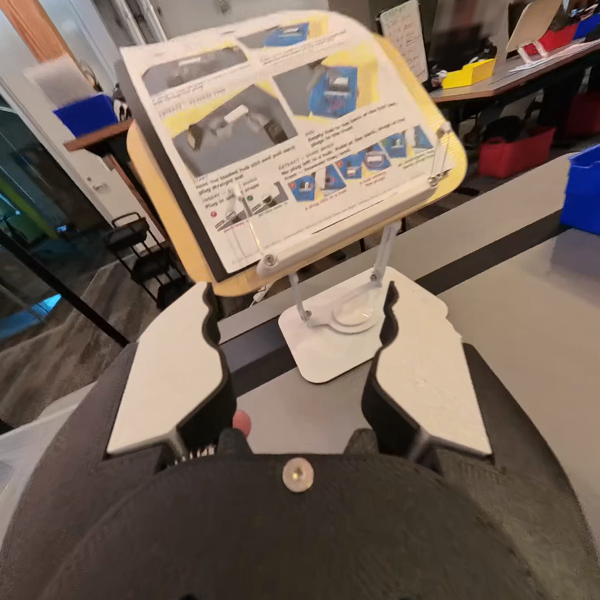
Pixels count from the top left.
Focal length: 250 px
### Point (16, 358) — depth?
Approximately 231.2 centimeters.

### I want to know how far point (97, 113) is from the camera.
Approximately 104.9 centimeters.

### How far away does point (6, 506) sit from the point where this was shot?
Approximately 28.0 centimeters.

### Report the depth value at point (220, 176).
Approximately 26.5 centimeters.

